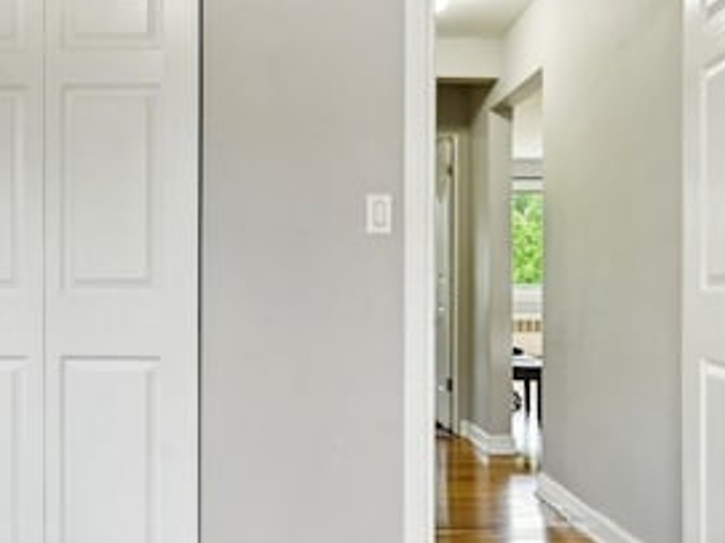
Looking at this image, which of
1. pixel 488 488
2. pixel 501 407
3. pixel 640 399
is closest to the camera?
pixel 640 399

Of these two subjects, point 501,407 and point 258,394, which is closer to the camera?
point 258,394

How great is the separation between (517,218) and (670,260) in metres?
7.44

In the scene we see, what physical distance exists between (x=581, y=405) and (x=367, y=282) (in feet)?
5.82

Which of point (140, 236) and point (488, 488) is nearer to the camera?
point (140, 236)

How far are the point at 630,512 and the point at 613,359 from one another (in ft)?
1.90

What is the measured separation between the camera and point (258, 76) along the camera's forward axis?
101 inches

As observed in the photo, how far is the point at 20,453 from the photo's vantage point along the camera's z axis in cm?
248

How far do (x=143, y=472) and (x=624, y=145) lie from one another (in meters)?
2.21

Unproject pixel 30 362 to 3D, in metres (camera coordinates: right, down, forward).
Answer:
(-0.95, 0.26, 2.48)

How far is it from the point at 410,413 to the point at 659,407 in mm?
1083

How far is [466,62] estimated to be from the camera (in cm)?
555

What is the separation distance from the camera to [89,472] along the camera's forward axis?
2.50 m

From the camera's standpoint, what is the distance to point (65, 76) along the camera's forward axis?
2470 mm

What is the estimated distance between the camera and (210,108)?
2.53 metres

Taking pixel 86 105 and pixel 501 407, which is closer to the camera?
pixel 86 105

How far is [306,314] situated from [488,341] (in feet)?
10.5

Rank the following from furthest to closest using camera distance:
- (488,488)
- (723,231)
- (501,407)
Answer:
(501,407), (488,488), (723,231)

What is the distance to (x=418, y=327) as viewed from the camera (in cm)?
260

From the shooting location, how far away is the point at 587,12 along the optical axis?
401 cm

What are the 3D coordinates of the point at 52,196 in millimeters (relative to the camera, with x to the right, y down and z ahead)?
(-886, -214, 2471)

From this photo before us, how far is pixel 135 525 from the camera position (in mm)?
2517

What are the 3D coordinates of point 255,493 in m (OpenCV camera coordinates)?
(-0.31, 0.64, 2.57)
